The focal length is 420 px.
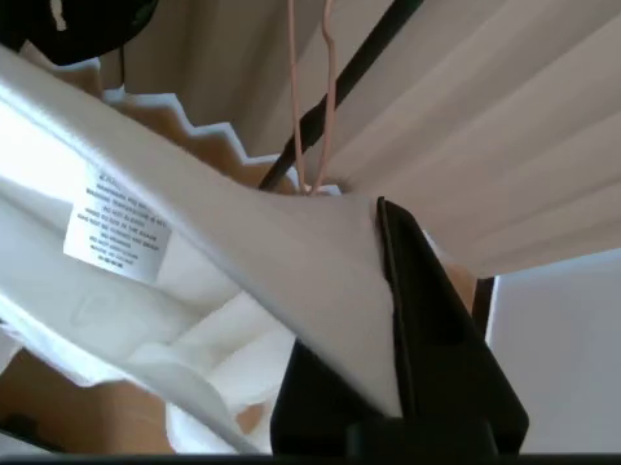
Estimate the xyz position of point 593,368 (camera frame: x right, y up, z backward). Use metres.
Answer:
(0.749, -0.362, -1.059)

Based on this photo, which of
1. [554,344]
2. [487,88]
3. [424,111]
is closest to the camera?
[487,88]

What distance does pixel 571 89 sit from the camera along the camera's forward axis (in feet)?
2.593

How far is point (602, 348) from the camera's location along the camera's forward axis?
3.476 feet

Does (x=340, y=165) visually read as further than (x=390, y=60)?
Yes

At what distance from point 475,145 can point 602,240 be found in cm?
49.8

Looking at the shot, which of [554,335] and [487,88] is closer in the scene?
[487,88]

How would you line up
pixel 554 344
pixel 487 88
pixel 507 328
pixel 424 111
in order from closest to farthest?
pixel 487 88
pixel 424 111
pixel 554 344
pixel 507 328

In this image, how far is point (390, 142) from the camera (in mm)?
1164

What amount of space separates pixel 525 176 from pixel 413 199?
0.361 m

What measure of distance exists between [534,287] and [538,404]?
38.2 cm

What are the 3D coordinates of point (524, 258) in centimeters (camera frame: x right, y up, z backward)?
(72.6, -9.0, -138.0)

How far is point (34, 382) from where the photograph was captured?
103.9 centimetres

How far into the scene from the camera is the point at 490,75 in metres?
0.845

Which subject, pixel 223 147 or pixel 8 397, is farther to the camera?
pixel 223 147

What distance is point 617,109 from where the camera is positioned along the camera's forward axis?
0.789 m

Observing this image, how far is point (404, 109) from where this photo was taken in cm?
99.7

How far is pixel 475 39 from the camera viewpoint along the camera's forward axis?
77.5 cm

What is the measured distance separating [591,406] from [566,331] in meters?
0.224

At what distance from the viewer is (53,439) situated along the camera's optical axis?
1.018 metres

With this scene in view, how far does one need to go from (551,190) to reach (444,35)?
0.529m

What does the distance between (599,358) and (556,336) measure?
0.149 m

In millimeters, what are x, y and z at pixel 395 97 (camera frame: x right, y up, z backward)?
(196, 310, -960)
